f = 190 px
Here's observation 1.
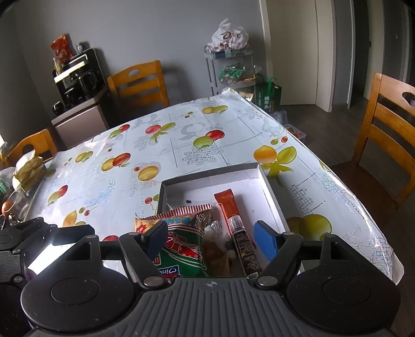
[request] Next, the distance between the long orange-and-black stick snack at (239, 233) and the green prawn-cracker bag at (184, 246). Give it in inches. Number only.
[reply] 3.4
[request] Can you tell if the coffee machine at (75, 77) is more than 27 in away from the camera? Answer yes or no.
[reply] Yes.
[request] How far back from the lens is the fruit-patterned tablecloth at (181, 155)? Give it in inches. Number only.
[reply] 18.9
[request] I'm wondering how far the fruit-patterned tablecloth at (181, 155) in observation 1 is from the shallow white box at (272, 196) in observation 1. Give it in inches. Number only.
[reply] 10.5
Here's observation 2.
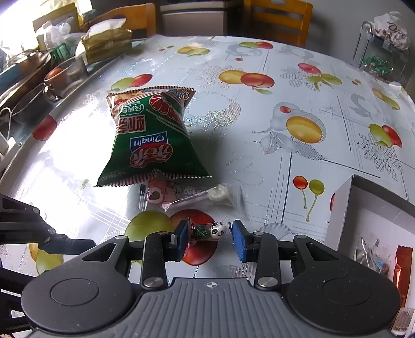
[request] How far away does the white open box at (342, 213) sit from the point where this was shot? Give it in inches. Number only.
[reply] 5.4
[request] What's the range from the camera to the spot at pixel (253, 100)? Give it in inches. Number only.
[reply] 10.9
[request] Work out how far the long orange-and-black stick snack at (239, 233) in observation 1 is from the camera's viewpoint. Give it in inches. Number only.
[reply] 10.4
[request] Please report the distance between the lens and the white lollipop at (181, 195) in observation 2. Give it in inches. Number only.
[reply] 7.1
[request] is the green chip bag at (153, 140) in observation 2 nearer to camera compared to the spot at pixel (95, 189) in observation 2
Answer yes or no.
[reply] Yes.
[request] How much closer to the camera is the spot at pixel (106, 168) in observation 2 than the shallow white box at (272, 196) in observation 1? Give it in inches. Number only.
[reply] 5.6
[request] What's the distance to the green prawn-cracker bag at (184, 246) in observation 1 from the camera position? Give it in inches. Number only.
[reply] 8.4
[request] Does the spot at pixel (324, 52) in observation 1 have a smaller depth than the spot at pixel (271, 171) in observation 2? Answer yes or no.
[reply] No.
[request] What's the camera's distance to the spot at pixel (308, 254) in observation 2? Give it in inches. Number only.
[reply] 2.7
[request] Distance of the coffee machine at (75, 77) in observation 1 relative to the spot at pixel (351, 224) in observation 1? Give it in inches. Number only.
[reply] 66.2
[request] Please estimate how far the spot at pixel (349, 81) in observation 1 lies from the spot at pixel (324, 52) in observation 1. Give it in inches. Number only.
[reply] 21.2
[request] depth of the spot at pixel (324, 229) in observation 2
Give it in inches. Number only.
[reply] 6.5
